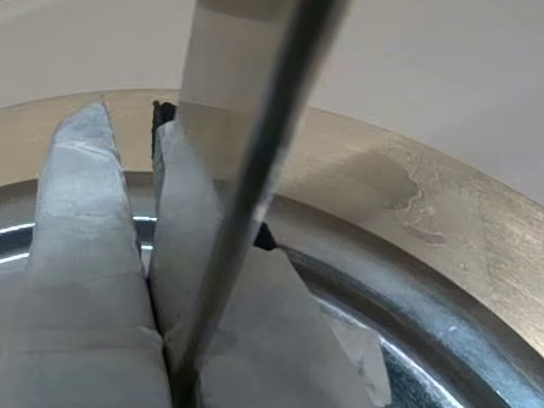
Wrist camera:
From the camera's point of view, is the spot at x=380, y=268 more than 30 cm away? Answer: No.
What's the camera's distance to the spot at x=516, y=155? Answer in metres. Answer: Approx. 0.219 m.
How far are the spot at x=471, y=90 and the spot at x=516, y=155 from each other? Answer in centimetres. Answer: Approx. 2.1 cm.
